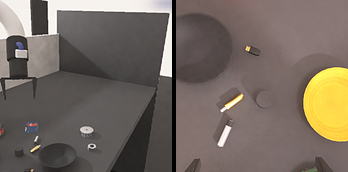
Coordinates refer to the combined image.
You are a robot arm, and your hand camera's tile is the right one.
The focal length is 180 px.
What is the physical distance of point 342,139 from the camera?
28.9cm

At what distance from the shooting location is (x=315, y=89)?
1.042 feet

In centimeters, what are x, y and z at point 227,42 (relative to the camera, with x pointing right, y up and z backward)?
(-5.8, 7.2, -31.0)

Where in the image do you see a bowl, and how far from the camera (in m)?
(339, 104), 0.320 m

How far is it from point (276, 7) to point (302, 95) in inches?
6.68

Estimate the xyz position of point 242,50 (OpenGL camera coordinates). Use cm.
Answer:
(-3.3, 6.3, -32.8)

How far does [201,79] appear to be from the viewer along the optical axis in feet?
0.978

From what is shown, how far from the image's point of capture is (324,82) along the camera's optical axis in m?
0.321

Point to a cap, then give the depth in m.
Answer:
(264, 99), 0.289 m

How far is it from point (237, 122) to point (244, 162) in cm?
6.7

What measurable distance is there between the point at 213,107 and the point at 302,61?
17.6cm

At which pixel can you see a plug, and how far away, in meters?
[232, 102], 0.297 meters

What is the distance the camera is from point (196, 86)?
0.309m

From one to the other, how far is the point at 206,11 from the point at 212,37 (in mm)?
52

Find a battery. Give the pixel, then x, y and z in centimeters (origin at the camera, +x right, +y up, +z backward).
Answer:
[225, 133], at (-5.9, -7.6, -28.7)

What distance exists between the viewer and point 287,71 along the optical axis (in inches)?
12.90

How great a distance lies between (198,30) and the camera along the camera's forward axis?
12.55 inches

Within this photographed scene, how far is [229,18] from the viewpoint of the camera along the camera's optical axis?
1.108ft
